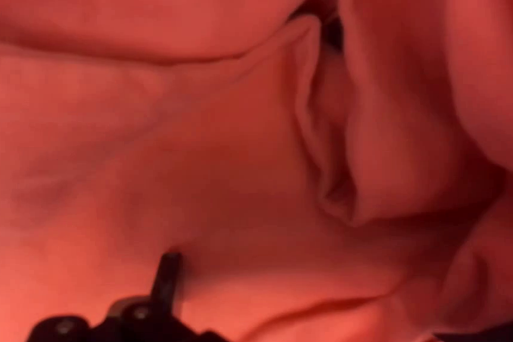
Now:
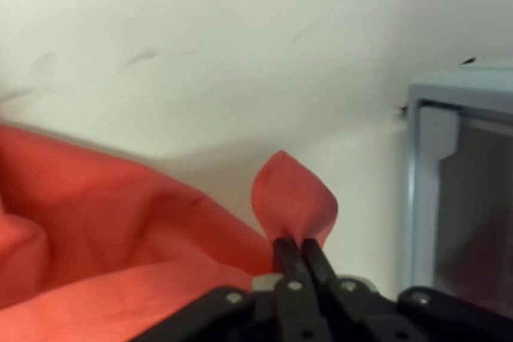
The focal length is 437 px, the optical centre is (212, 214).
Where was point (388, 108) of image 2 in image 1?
out of view
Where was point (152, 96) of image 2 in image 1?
out of view
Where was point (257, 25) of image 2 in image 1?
out of view
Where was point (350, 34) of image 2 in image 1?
out of view
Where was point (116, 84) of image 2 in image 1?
out of view
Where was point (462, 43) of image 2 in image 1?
out of view
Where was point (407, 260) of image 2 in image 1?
out of view
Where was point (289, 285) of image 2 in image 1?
on the gripper
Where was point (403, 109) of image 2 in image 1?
out of view
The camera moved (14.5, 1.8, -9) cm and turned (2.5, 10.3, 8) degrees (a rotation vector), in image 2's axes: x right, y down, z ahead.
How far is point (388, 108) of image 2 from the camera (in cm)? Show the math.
Same point in image 1: out of view, so can't triangulate
Depth by eye: about 24.2 cm
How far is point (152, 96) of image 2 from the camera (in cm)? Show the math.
Same point in image 1: out of view, so can't triangulate
Depth by eye: about 23.1 cm
